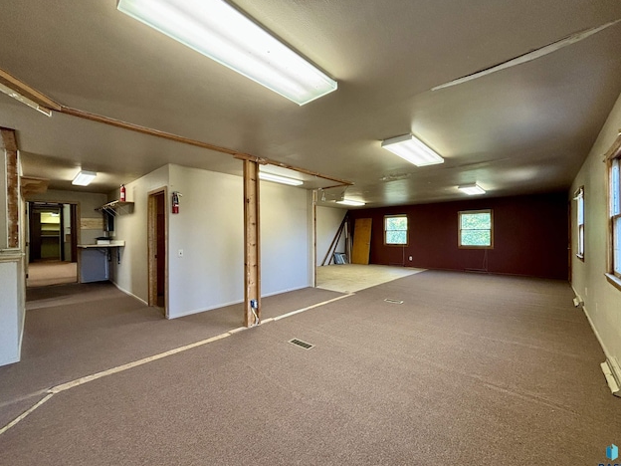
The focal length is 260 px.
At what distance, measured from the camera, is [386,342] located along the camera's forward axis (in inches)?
125

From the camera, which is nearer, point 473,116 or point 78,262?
point 473,116

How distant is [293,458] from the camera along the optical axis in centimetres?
151

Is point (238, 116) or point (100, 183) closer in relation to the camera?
point (238, 116)

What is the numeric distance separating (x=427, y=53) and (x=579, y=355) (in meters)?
3.38

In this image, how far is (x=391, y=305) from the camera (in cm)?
479

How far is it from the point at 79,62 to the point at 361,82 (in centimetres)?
186

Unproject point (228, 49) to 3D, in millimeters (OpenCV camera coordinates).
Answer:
(-474, -1060, 1529)

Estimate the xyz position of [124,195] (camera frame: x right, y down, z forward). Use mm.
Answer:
(-4044, -813, 5737)

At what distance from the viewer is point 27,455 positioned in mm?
1540

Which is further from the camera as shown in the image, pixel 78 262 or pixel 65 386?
pixel 78 262

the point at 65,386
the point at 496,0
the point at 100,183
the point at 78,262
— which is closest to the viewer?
the point at 496,0

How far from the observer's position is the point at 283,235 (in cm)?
600

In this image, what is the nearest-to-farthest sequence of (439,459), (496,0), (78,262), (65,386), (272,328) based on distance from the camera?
(496,0) → (439,459) → (65,386) → (272,328) → (78,262)

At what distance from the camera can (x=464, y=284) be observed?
6.76 meters

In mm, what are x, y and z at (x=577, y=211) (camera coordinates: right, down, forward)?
(5282, -423, 5239)

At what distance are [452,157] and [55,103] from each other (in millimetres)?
4602

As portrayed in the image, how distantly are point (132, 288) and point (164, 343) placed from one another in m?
3.20

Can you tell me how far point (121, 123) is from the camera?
2567 mm

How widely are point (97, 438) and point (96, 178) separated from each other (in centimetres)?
512

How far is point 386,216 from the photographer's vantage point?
1079cm

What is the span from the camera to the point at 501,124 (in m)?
2.79

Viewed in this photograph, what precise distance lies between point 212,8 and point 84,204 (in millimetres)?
7893
